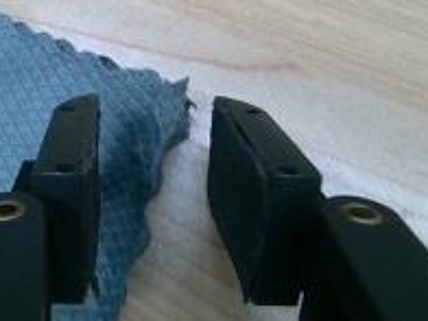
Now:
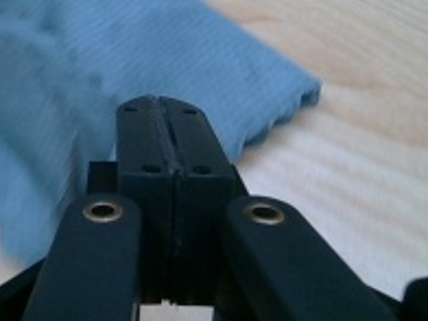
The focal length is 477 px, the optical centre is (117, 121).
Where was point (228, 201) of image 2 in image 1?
on the gripper
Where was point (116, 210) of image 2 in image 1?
on the gripper
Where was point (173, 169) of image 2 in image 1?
on the gripper
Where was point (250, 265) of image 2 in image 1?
on the gripper
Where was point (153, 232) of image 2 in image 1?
on the gripper
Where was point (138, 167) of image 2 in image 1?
on the gripper
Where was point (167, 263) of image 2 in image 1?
on the gripper
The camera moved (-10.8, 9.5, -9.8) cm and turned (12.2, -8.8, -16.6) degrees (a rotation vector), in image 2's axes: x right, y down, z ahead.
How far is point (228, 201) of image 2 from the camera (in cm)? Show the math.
Match in image 1: it moves with the camera, so can't triangulate
Estimated depth ≈ 7.4 cm
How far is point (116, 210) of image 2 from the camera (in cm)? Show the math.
Match in image 1: it moves with the camera, so can't triangulate
Estimated depth ≈ 6.9 cm
